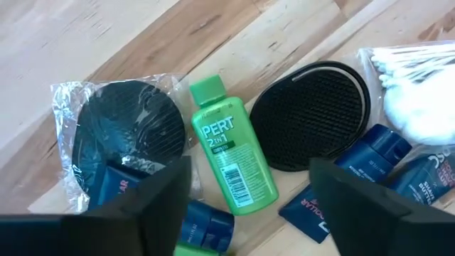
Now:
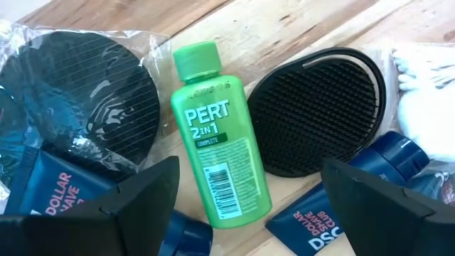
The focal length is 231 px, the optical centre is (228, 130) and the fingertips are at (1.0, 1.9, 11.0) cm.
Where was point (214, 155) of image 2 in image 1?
[227, 158]
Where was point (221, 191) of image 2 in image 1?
[235, 185]
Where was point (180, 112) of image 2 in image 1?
[198, 129]
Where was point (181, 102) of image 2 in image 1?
[198, 121]
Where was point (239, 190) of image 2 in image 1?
[249, 183]
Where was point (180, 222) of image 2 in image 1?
[207, 212]
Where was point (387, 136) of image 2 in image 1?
[374, 128]
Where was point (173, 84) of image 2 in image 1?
[192, 108]
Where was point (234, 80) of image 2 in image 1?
[235, 100]
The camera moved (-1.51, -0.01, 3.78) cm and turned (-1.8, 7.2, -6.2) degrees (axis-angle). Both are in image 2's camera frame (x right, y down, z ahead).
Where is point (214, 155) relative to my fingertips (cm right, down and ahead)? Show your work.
In image 1: (227, 158)
Lens distortion: small
With the camera's turn undone = (227, 158) rotated by (1.8, -7.2, 6.2) degrees = (195, 149)
Disparity in x = 195 - 214 = -19 px
Pixels from centre = 195 - 228 = -33 px
Depth = (focal length × move right - pixels from centre × move ahead) / disparity = (231 × (-1.51) - (-33) × 3.78) / (-19) = (-348.81 - (-124.74)) / (-19) = -224.07 / (-19) = 11.8 cm
Right of the camera = (x - centre x) × depth / focal length = (214 - 228) × 11.8 / 231 = -0.7 cm
Down from the camera = (y - centre y) × depth / focal length = (155 - 130) × 11.8 / 231 = 1.3 cm
From the fingertips = (right, down, depth) - fingertips = (-0.7, 1.3, 11.8) - (1.0, 1.9, 11.0) = (-1.7, -0.6, 0.8) cm
If I closed now, would that point be between the fingertips? maybe
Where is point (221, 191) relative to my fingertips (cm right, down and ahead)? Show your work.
In image 1: (235, 185)
Lens distortion: small
With the camera's turn undone = (235, 185) rotated by (1.8, -7.2, 6.2) degrees = (200, 177)
Disparity in x = 200 - 221 = -21 px
Pixels from centre = 200 - 228 = -28 px
Depth = (focal length × move right - pixels from centre × move ahead) / disparity = (231 × (-1.51) - (-28) × 3.78) / (-21) = (-348.81 - (-105.84)) / (-21) = -242.97 / (-21) = 11.6 cm
Right of the camera = (x - centre x) × depth / focal length = (221 - 228) × 11.6 / 231 = -0.4 cm
Down from the camera = (y - centre y) × depth / focal length = (191 - 130) × 11.6 / 231 = 3.1 cm
From the fingertips = (right, down, depth) - fingertips = (-0.4, 3.1, 11.6) - (1.0, 1.9, 11.0) = (-1.4, 1.2, 0.6) cm
If I closed now, would that point be between the fingertips? maybe
